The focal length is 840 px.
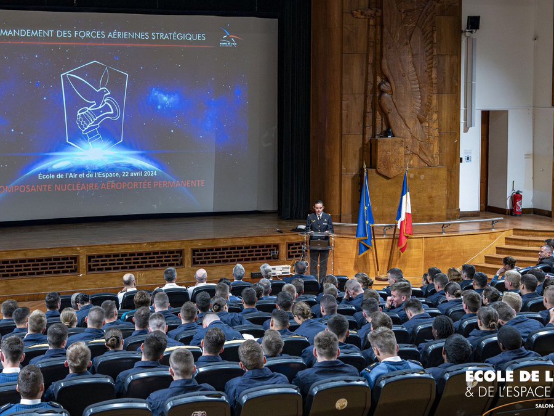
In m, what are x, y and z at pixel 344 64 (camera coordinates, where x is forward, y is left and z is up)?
(13.13, -1.05, 2.24)

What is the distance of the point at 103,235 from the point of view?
1213 cm

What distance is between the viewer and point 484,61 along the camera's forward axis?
14706 millimetres

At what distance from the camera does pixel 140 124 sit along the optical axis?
13.1 metres

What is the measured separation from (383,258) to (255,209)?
2604 mm

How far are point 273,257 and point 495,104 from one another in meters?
5.28

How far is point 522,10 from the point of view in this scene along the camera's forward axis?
1491 cm

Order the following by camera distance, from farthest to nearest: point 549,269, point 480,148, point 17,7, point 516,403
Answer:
point 480,148
point 17,7
point 549,269
point 516,403

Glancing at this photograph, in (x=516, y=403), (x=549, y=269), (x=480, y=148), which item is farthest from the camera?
(x=480, y=148)

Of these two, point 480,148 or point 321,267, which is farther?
point 480,148

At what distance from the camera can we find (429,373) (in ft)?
17.2

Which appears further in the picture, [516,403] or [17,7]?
[17,7]

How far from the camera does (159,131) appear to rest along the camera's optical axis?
13.2 m

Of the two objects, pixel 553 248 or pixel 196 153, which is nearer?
pixel 553 248

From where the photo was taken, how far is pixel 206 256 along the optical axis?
39.6 feet

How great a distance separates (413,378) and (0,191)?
9113 millimetres

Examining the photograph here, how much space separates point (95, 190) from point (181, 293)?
494 centimetres

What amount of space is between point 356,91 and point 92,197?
4458 millimetres

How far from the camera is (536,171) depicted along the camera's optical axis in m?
15.1

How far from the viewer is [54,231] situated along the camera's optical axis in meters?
12.5

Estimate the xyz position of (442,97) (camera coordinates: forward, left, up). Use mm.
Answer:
(13778, -2706, 1805)

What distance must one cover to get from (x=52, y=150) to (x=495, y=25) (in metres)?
7.87

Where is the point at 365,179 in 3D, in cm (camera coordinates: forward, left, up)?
(1282, -135, 43)
